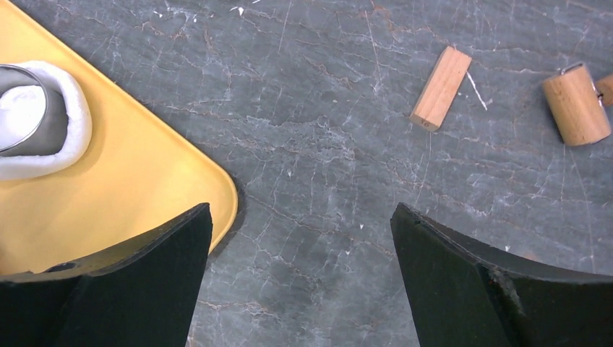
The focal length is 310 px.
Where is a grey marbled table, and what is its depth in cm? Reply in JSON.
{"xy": [325, 144], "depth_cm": 26.5}
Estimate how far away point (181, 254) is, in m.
0.110
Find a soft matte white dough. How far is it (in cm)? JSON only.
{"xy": [73, 123], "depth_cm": 23.4}
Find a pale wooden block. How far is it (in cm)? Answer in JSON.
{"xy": [442, 88], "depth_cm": 26.6}
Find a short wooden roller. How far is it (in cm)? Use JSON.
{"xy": [576, 103], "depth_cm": 25.1}
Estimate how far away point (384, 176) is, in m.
0.262
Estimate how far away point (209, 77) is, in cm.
27.1
